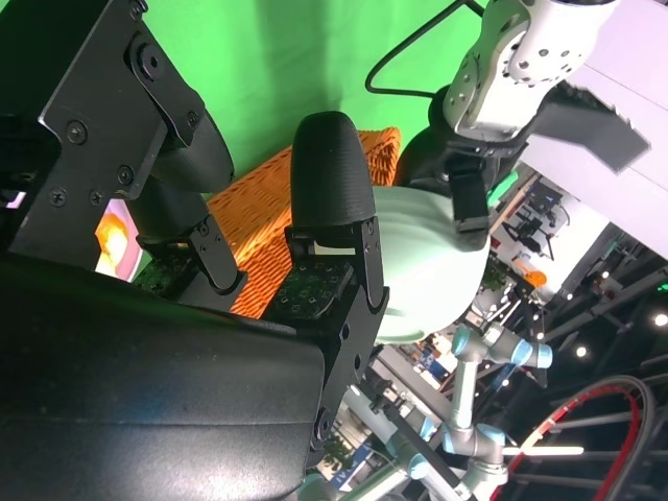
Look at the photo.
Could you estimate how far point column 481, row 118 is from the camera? It's 31.1cm away.
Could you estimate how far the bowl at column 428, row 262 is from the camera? It's 35.6cm away.
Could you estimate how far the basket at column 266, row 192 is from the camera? It's 39.3cm away.
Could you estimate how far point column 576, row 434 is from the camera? It's 484.1cm away.
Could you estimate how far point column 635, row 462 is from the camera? It's 353.0cm away.
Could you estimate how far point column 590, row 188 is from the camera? It's 274.9cm away.
